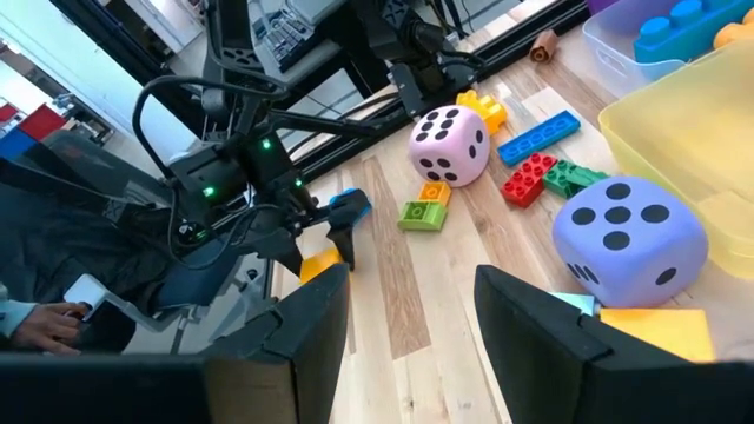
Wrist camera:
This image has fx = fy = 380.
Does a push to the right in the image carry the yellow block @ x=312, y=263 away from or toward the blue block @ x=561, y=125?
Answer:
toward
Switching sharp focus from the purple die @ x=629, y=237 to the blue block @ x=561, y=125, should the focus distance move nearer or farther?
Answer:
farther
If one sentence says the purple die @ x=629, y=237 is not left of centre and another says the purple die @ x=629, y=237 is not right of centre, which sentence is wrong, the first or the second?
Answer:
the second
Would an arrow drawn from the gripper pointing toward the purple die @ x=629, y=237 aim to the right or left?
Answer:
right
